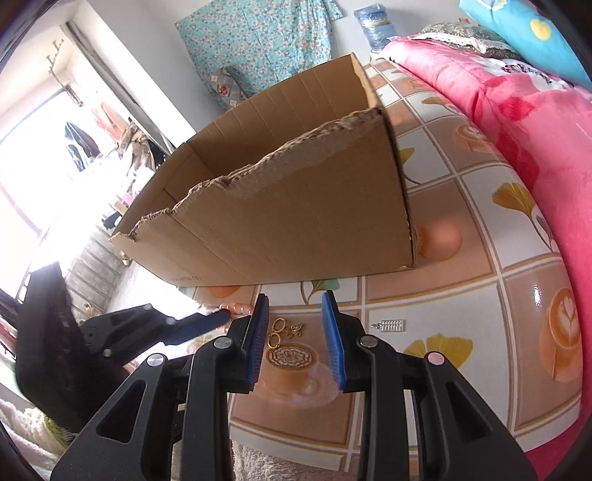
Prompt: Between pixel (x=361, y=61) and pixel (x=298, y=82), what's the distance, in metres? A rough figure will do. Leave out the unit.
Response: 1.83

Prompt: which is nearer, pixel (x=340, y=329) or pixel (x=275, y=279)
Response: pixel (x=340, y=329)

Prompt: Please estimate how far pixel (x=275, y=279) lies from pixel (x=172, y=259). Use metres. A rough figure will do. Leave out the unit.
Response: 0.10

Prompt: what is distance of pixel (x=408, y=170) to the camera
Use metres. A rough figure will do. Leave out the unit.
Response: 0.19

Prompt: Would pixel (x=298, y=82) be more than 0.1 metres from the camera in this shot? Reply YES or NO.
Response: YES

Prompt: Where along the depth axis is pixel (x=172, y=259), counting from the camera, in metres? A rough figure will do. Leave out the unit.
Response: 0.20

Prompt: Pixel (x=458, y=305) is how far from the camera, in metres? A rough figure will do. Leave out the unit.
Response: 0.11

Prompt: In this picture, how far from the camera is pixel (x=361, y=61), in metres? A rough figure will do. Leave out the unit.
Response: 1.37

